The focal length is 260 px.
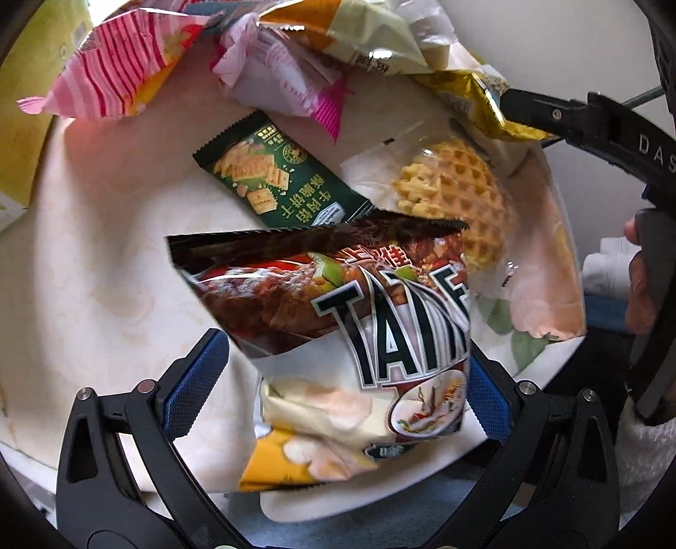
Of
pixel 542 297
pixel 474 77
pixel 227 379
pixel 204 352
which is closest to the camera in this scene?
pixel 204 352

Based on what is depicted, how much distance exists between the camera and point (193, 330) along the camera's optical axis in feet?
0.376

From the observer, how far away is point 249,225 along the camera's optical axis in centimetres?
13.2

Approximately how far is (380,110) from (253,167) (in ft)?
0.349

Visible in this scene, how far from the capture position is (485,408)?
7.1cm

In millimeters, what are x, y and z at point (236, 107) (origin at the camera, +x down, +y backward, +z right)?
(-102, -142, -68)

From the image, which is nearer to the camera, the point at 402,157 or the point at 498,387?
the point at 498,387

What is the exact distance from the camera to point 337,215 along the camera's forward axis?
14.1 cm

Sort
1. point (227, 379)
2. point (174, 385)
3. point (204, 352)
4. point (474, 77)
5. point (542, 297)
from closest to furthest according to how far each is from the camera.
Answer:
point (174, 385) → point (204, 352) → point (227, 379) → point (474, 77) → point (542, 297)

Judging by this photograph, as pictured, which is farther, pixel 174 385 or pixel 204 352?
pixel 204 352

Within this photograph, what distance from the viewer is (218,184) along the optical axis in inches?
5.16

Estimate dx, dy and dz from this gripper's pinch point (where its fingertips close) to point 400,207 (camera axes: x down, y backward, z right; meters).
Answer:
(-0.067, -0.026, 0.038)

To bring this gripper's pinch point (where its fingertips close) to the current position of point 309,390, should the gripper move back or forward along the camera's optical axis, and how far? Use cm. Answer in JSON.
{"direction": "back", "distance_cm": 5.5}

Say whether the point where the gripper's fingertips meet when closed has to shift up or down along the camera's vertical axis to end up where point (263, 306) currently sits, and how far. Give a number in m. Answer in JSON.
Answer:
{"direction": "up", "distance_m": 0.022}

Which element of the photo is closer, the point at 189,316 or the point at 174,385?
the point at 174,385

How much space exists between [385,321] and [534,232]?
196 millimetres

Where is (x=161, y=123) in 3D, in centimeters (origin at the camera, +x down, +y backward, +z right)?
(-9.2, -12.7, -11.9)

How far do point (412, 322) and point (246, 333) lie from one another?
0.051 m

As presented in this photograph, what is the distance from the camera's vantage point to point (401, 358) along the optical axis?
7.8 cm

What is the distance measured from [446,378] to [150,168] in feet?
0.610

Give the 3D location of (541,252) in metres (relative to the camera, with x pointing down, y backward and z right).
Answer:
(-0.007, -0.181, 0.180)

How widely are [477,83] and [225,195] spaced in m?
0.195

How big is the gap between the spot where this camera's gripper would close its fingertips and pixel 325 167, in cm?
9.0

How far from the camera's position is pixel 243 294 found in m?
0.071

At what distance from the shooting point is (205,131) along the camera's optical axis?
134mm

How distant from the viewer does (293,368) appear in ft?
0.249
